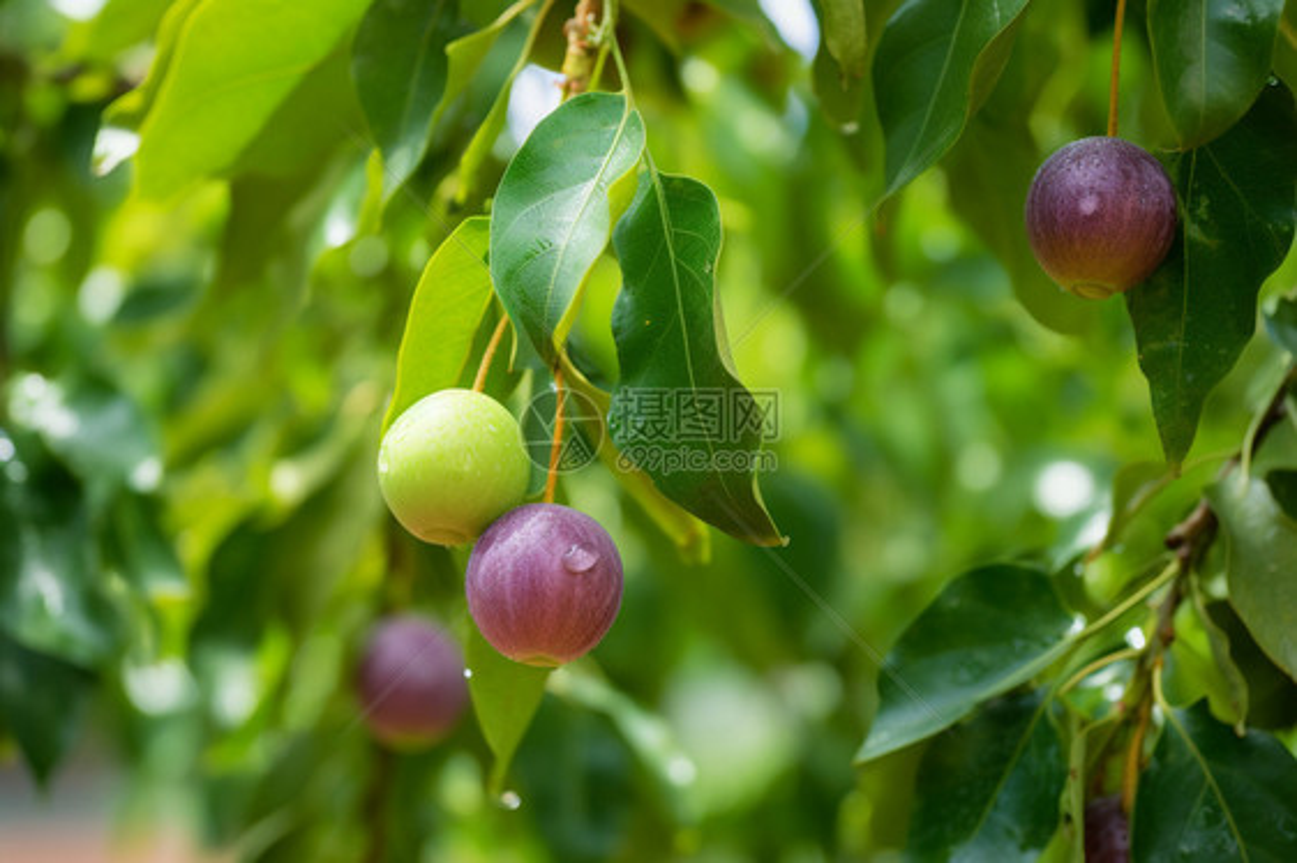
Q1. Please tell me the depth of the green leaf seen at (684, 363) as seen from the camera.
A1. approximately 63 centimeters

Q2. What's the depth to the spot at (1007, 141)?
A2. approximately 85 centimeters

Q3. Estimate the distance from the camera to the purple ripe fruit seen at (543, 584).
A3. approximately 61 centimeters

Q4. From the camera, how far is the green unripe fruit seen at (453, 467)?
A4. approximately 61 centimeters

Q5. Is distance camera to the thin stem seen at (557, 437) smaller than 100 centimeters?
A5. yes

Q6. How far does the spot at (453, 291) lie from the point of view of this shot?
A6. approximately 67 centimeters

Q7. how far apart the thin stem seen at (557, 437) and the green leaf seen at (684, 363)
A7. approximately 4 centimeters

